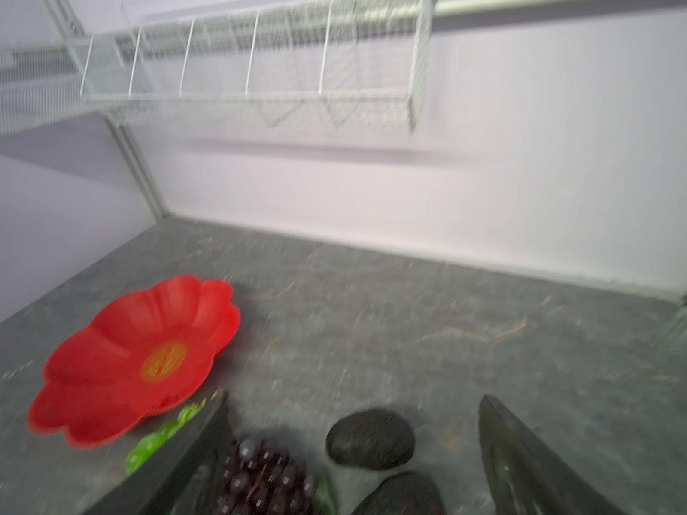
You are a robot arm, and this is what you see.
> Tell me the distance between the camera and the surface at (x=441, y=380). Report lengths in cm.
Approx. 38.1 centimeters
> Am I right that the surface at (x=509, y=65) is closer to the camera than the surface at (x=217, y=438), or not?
Nope
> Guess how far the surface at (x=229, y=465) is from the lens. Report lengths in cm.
Approx. 28.4 centimeters
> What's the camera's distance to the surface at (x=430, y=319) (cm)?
Approx. 45.8 centimeters
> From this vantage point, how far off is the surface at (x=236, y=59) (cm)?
Approx. 52.2 centimeters
